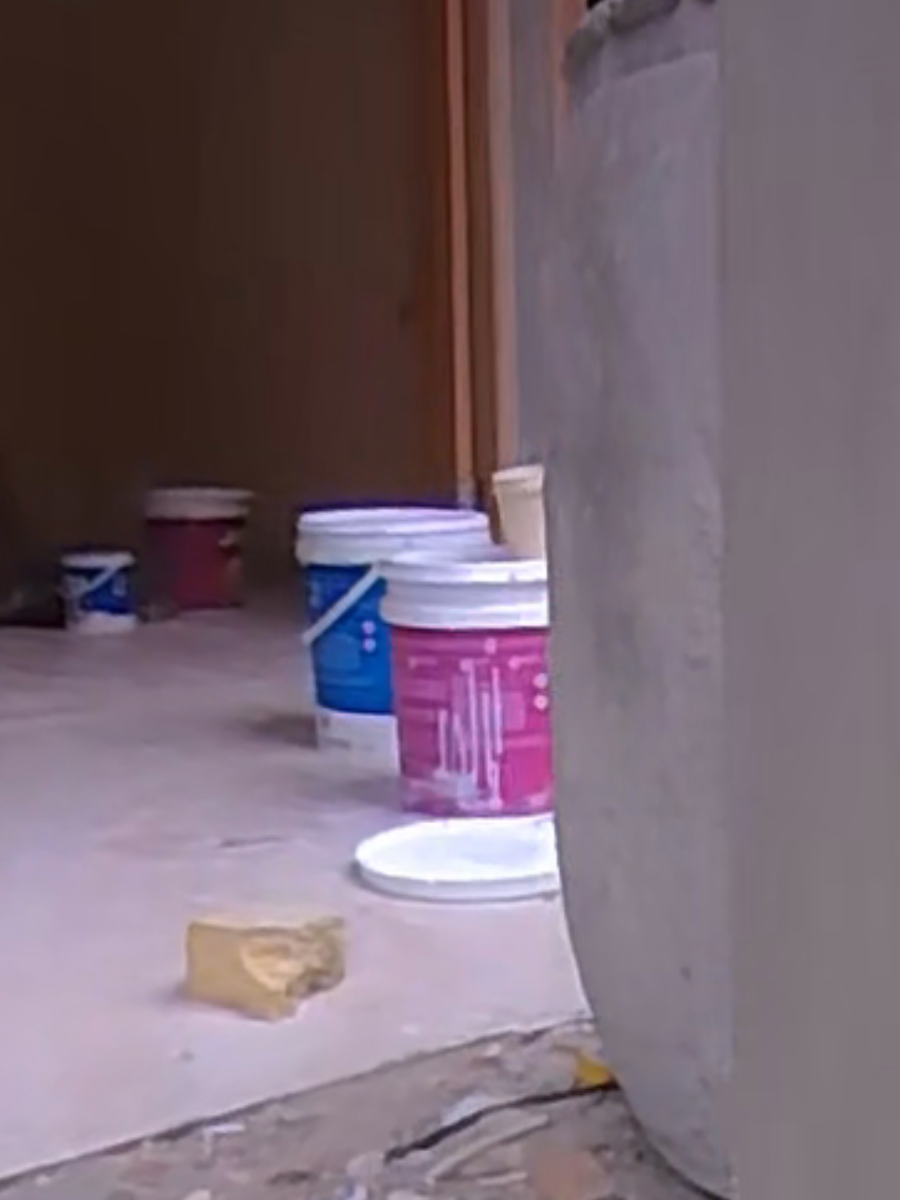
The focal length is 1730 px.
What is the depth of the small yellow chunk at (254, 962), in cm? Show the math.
Endpoints: (184, 972), (345, 970)
True size ≈ 14.6 cm
Size in the image = √((345 − 184)² + (972 − 970)²) = 161 px
Distance from the camera = focal length × true size ÷ size in the image = 1730 × 14.6 ÷ 161 = 156.9 cm
